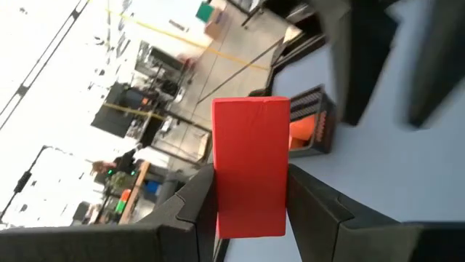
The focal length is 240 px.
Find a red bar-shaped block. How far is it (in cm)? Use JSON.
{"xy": [251, 118], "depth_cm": 9.4}
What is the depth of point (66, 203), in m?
3.635
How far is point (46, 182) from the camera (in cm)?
353.1
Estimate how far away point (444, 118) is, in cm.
25.4
